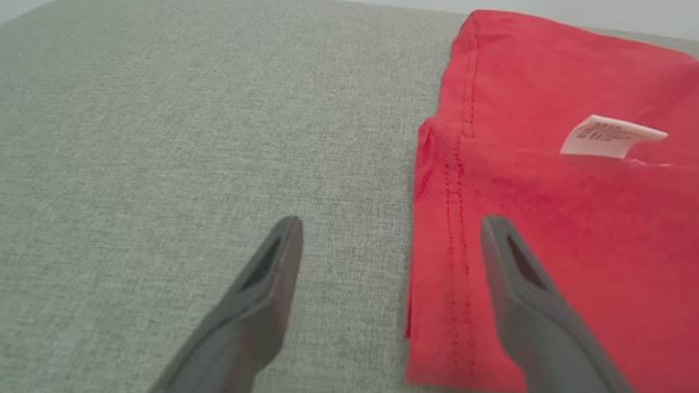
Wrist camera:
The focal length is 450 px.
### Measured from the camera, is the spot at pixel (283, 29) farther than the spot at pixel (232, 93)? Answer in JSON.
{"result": true}

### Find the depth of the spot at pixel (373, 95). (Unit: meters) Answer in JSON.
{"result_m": 0.233}

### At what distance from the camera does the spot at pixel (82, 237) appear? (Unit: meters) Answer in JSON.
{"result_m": 0.167}

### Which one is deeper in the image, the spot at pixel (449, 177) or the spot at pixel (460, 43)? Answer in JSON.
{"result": "spot at pixel (460, 43)"}

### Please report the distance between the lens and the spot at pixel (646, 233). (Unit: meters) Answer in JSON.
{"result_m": 0.153}

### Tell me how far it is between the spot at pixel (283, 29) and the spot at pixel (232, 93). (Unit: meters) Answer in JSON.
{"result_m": 0.090}

